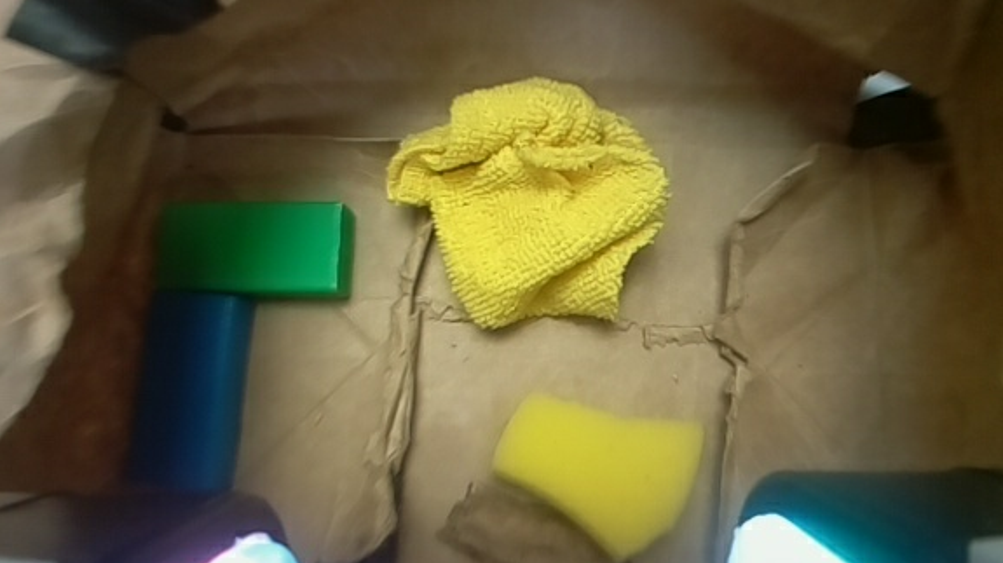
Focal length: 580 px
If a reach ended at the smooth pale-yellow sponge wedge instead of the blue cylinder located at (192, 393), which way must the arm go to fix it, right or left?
left

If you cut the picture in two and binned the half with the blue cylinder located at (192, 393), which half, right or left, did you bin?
left

